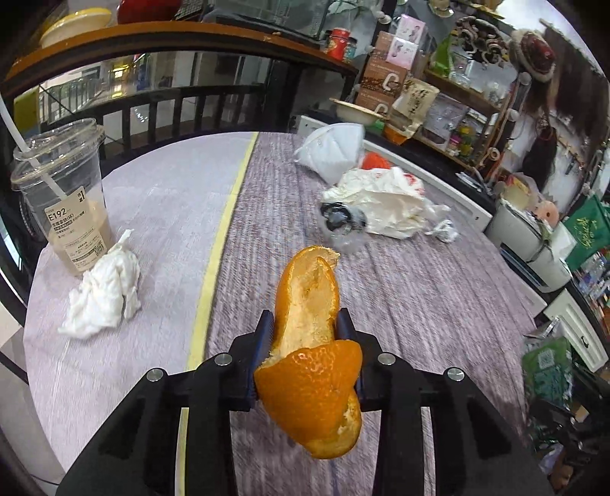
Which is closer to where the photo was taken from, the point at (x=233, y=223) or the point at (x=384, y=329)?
the point at (x=384, y=329)
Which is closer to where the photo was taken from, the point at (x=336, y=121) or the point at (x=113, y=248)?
the point at (x=113, y=248)
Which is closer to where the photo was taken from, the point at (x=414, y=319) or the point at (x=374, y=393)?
the point at (x=374, y=393)
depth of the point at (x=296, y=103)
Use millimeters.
1210 mm
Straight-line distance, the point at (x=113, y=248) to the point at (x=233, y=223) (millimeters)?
135 mm
